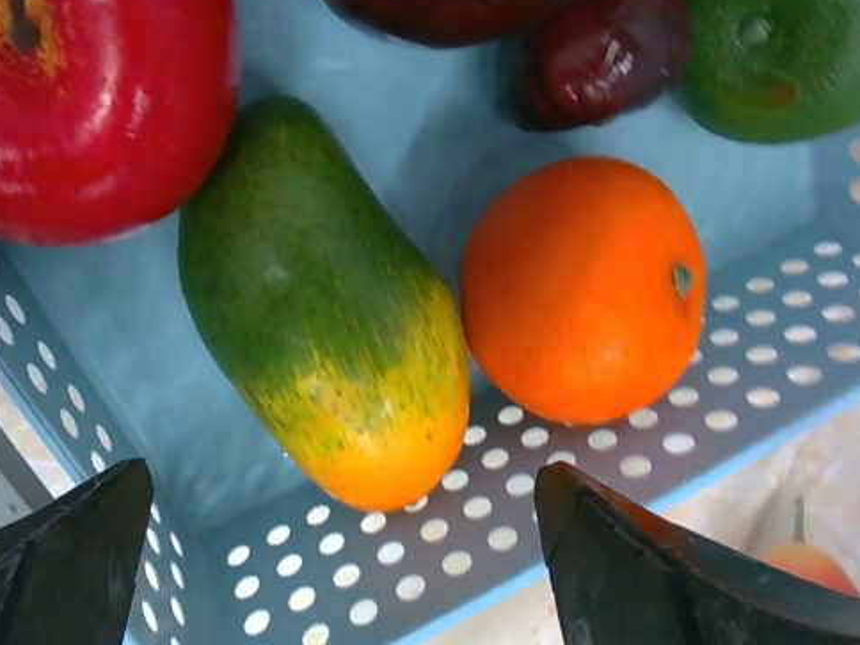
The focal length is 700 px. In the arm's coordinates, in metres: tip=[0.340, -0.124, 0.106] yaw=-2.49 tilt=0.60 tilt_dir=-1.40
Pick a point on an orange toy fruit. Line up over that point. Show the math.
Orange toy fruit: at (585, 263)
Where the gripper would land: (305, 421)
Offset right in the image ≈ 0.073 m
Offset up in the image ≈ 0.038 m
Image right, in the arm's axes = (cos(yaw), sin(yaw)) = (cos(-2.49), sin(-2.49)) = (-0.795, -0.606)
Image up, in the arm's axes = (-sin(yaw), cos(yaw)) = (0.606, -0.795)
Move = offset right × image right + offset up × image up = 0.073 × (-0.795, -0.606) + 0.038 × (0.606, -0.795) = (-0.035, -0.074) m
Goal = tip + move = (0.340, -0.124) + (-0.035, -0.074) = (0.305, -0.198) m
Length of the move = √((-0.035)² + (-0.074)²) = 0.082 m
Lined up before the move (within 0.02 m)? 0.082 ≥ 0.02, so no
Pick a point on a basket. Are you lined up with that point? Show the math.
Basket: at (278, 592)
Where the gripper would land: (305, 421)
Offset right in the image ≈ -0.007 m
Offset up in the image ≈ -0.060 m
Image right, in the arm's axes = (cos(yaw), sin(yaw)) = (cos(-2.49), sin(-2.49)) = (-0.795, -0.606)
Image up, in the arm's axes = (-sin(yaw), cos(yaw)) = (0.606, -0.795)
Move = offset right × image right + offset up × image up = -0.007 × (-0.795, -0.606) + (-0.060) × (0.606, -0.795) = (-0.031, 0.052) m
Goal = tip + move = (0.340, -0.124) + (-0.031, 0.052) = (0.309, -0.072) m
Length of the move = √((-0.031)² + 0.052²) = 0.061 m
Lined up (within 0.02 m)? 0.061 ≥ 0.02, so no
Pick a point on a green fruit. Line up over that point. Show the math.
Green fruit: at (324, 317)
Where the gripper would land: (305, 421)
Offset right in the image ≈ 0.005 m
Offset up in the image ≈ 0.028 m
Image right, in the arm's axes = (cos(yaw), sin(yaw)) = (cos(-2.49), sin(-2.49)) = (-0.795, -0.606)
Image up, in the arm's axes = (-sin(yaw), cos(yaw)) = (0.606, -0.795)
Move = offset right × image right + offset up × image up = 0.005 × (-0.795, -0.606) + 0.028 × (0.606, -0.795) = (0.013, -0.025) m
Goal = tip + move = (0.340, -0.124) + (0.013, -0.025) = (0.353, -0.149) m
Length of the move = √(0.013² + (-0.025)²) = 0.028 m
Lined up before the move (within 0.02 m)? 0.028 ≥ 0.02, so no
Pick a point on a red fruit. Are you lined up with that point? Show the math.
Red fruit: at (75, 135)
Where the gripper would land: (305, 421)
Offset right in the image ≈ -0.047 m
Offset up in the image ≈ 0.070 m
Image right, in the arm's axes = (cos(yaw), sin(yaw)) = (cos(-2.49), sin(-2.49)) = (-0.795, -0.606)
Image up, in the arm's axes = (-sin(yaw), cos(yaw)) = (0.606, -0.795)
Move = offset right × image right + offset up × image up = -0.047 × (-0.795, -0.606) + 0.070 × (0.606, -0.795) = (0.080, -0.027) m
Goal = tip + move = (0.340, -0.124) + (0.080, -0.027) = (0.420, -0.151) m
Length of the move = √(0.080² + (-0.027)²) = 0.084 m
Lined up (within 0.02 m)? 0.084 ≥ 0.02, so no
